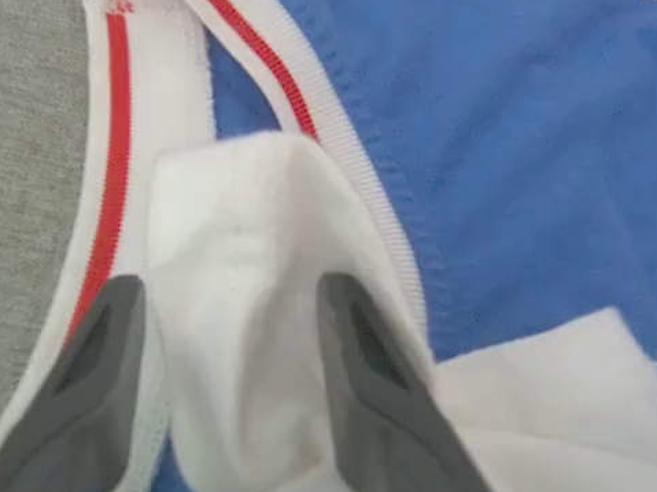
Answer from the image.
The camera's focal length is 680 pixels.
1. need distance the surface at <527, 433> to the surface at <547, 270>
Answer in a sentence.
Measured in 3D, the distance from the surface at <527, 433> to the surface at <547, 270> is 4.2cm.
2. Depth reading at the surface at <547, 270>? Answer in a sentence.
Judging by eye, the surface at <547, 270> is 15.7cm from the camera.
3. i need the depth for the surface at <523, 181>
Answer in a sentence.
Seen from the camera, the surface at <523, 181> lies at a depth of 16.7cm.
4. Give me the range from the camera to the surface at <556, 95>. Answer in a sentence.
The depth of the surface at <556, 95> is 18.4cm.
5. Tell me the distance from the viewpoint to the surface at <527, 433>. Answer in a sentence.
The surface at <527, 433> appears at a camera distance of 13.0cm.
